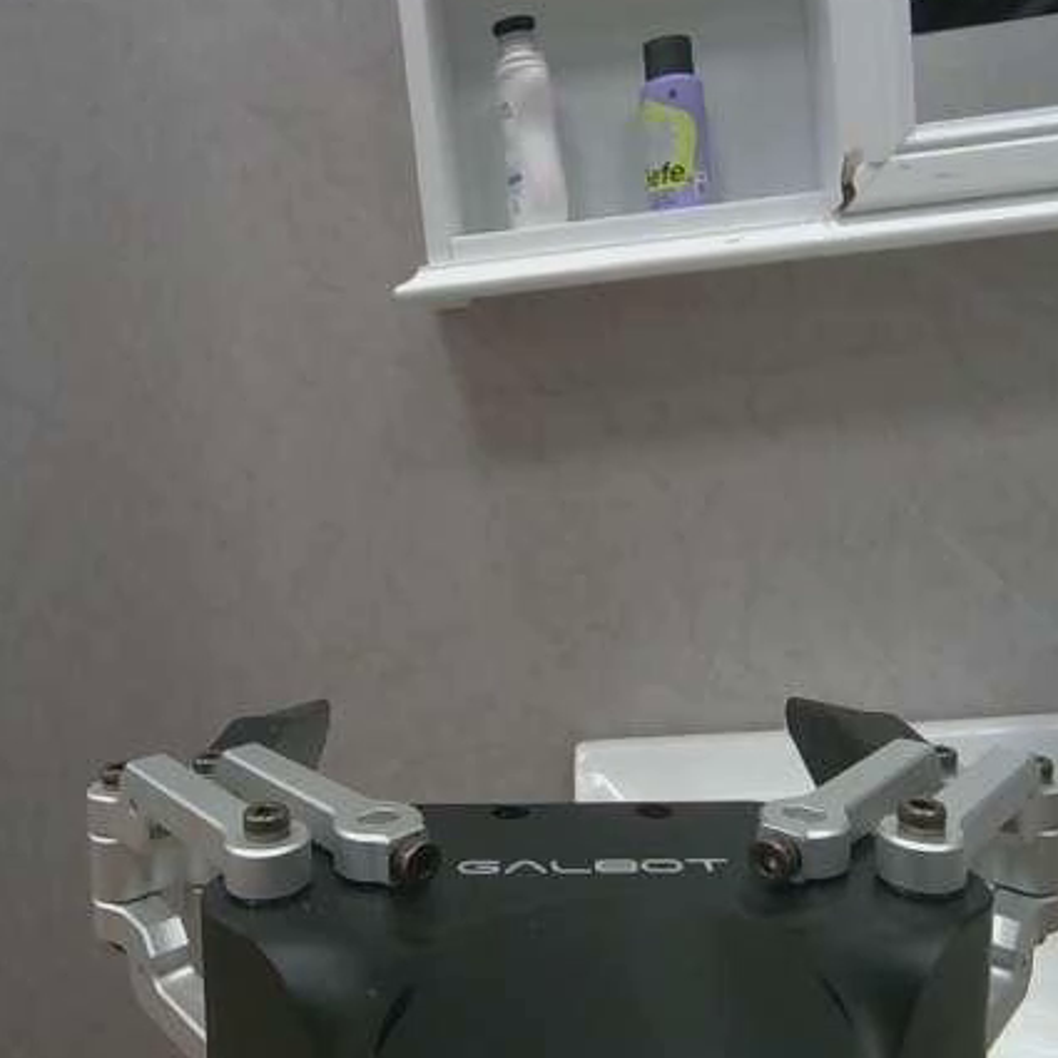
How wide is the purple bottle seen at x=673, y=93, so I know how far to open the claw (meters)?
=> 0.042 m, roughly.
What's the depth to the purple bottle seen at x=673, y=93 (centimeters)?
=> About 66.5 cm.
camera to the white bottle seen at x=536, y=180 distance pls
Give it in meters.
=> Roughly 0.682 m.
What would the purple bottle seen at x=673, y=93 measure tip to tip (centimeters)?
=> Roughly 11.7 cm at its longest.
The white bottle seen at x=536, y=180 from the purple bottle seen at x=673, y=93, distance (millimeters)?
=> Approximately 109 mm.
